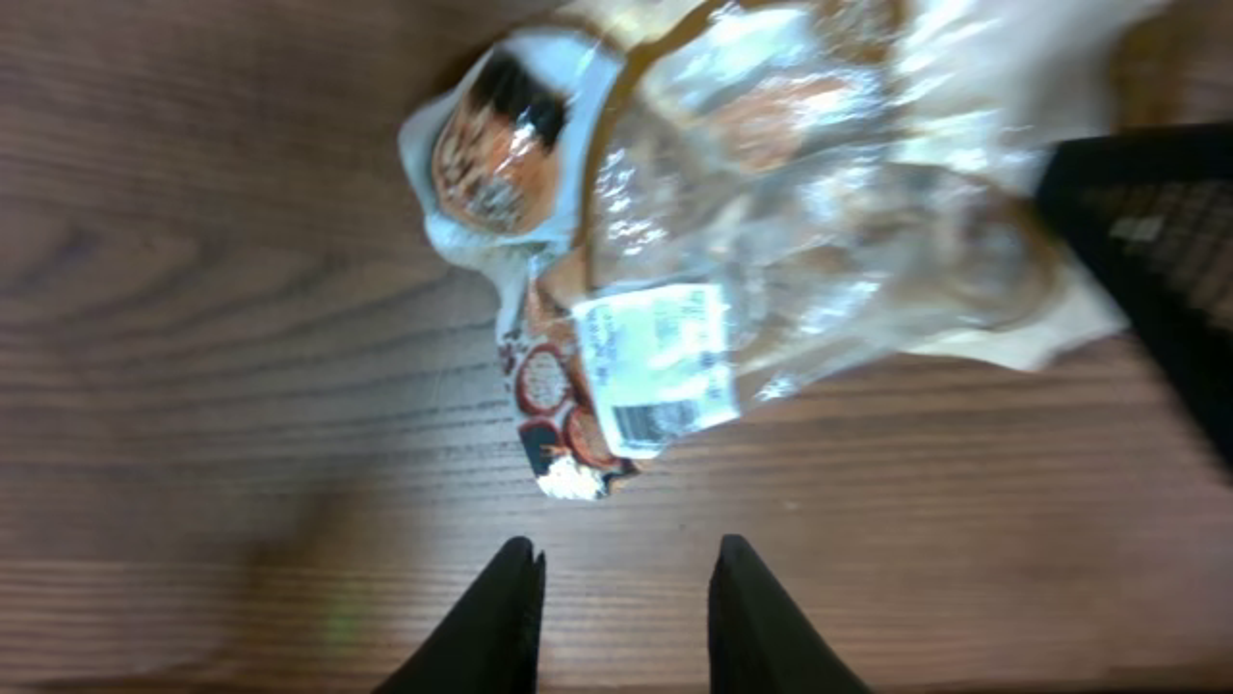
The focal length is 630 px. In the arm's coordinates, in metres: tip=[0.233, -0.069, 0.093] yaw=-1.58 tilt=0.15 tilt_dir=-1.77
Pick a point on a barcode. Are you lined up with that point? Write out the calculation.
Barcode: pixel (657, 423)
Going straight down, the gripper lands at: (572, 333)
Offset right in the picture ≈ 0.022 m
Offset up in the picture ≈ -0.025 m
Picture right, in the arm's axes = (cos(yaw), sin(yaw)) = (cos(-1.58), sin(-1.58)) = (-0.009, -1.000)
Picture up, in the arm's axes = (-sin(yaw), cos(yaw)) = (1.000, -0.009)
Move = offset right × picture right + offset up × picture up = 0.022 × (-0.009, -1.000) + (-0.025) × (1.000, -0.009) = (-0.025, -0.022) m
Goal = tip + move = (0.233, -0.069) + (-0.025, -0.022) = (0.208, -0.091) m
Distance to move = √((-0.025)² + (-0.022)²) = 0.033 m
Lined up (within 0.02 m)? 0.033 ≥ 0.02, so no
